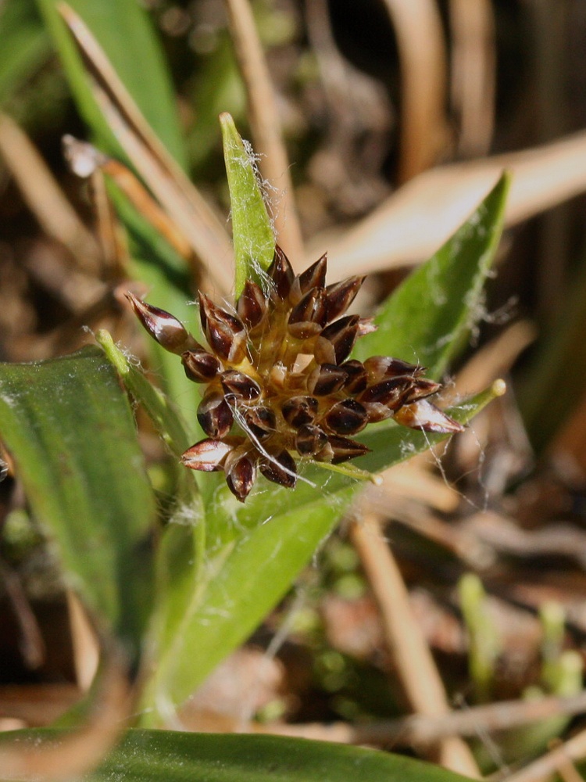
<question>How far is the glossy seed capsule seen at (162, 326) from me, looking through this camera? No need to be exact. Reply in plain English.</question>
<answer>Around 0.06 metres.</answer>
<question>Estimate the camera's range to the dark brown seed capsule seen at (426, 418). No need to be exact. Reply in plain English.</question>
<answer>Roughly 0.06 metres.</answer>
